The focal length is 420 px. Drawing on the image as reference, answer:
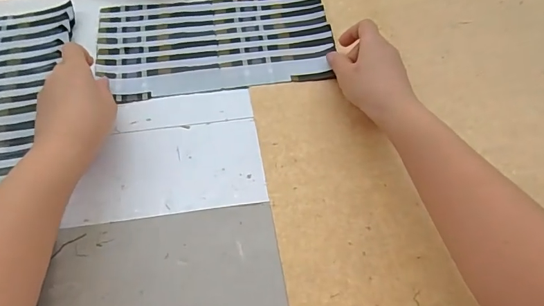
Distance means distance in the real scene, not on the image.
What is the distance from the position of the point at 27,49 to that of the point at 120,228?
23.4 cm

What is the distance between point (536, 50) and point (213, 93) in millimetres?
373

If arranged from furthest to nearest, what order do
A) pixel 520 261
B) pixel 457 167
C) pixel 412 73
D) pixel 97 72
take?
1. pixel 412 73
2. pixel 97 72
3. pixel 457 167
4. pixel 520 261

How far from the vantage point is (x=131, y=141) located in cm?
40.3

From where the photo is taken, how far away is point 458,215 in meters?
0.307

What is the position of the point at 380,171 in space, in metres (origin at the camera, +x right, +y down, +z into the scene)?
(0.103, 0.017, 0.408)

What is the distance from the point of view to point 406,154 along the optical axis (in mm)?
352

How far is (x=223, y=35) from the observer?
0.467 meters

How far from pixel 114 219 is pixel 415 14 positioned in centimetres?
41.3

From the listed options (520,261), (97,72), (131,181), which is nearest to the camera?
(520,261)

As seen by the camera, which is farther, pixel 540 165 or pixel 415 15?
pixel 415 15

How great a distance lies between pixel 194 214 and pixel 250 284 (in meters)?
0.076

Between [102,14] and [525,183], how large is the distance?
0.480m

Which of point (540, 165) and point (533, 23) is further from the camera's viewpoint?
point (533, 23)

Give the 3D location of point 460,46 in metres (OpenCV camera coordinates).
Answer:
(0.219, -0.125, 0.490)

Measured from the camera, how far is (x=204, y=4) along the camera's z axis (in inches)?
19.21

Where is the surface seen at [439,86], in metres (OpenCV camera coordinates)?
(0.182, -0.074, 0.464)

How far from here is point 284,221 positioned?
0.378 m

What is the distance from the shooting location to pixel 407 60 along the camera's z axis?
480mm

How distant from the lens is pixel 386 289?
360 mm

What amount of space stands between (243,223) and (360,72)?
17.5 cm

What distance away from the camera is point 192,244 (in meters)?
0.363
